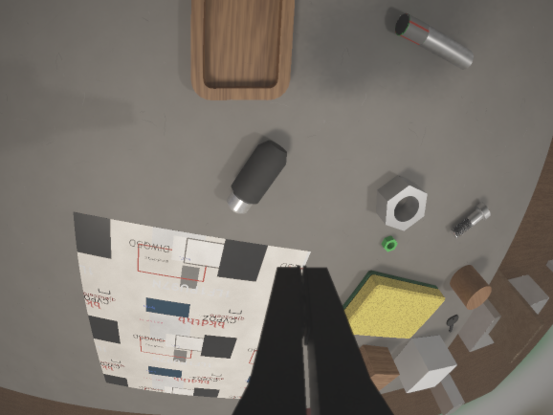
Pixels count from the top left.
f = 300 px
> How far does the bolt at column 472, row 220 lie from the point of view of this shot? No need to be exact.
0.26 m
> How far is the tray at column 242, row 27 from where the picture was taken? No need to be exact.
0.17 m
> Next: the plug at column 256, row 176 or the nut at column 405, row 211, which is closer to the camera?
The plug
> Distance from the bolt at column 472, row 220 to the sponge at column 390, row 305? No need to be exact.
0.12 m
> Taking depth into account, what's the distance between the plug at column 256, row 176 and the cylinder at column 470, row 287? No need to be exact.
0.28 m
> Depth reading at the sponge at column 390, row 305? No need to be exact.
0.29 m
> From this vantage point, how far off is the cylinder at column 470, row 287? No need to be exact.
0.29 m
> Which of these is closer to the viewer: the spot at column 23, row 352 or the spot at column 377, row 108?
The spot at column 377, row 108
